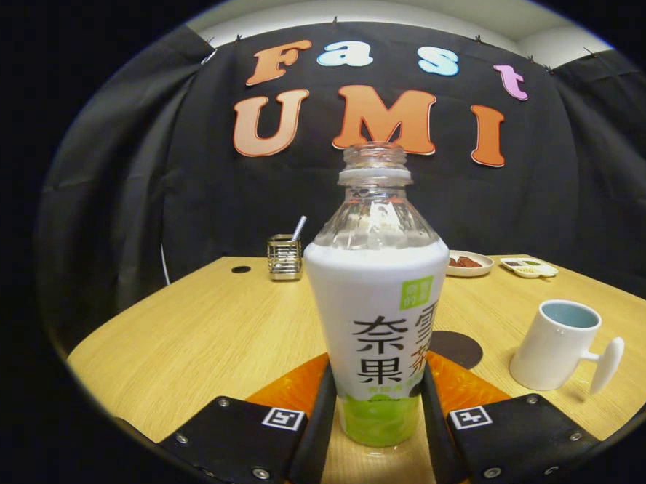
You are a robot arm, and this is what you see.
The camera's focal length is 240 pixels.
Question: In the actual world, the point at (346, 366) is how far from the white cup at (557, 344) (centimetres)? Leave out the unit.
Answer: 18.0

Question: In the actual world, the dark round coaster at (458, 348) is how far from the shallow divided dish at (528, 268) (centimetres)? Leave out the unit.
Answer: 41.2

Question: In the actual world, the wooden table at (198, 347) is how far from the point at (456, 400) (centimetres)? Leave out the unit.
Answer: 30.0

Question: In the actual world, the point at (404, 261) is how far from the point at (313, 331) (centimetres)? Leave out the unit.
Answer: 26.4

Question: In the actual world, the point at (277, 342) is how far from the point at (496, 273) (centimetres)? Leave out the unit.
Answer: 49.7

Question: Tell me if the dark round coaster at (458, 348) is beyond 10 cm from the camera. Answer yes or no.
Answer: yes

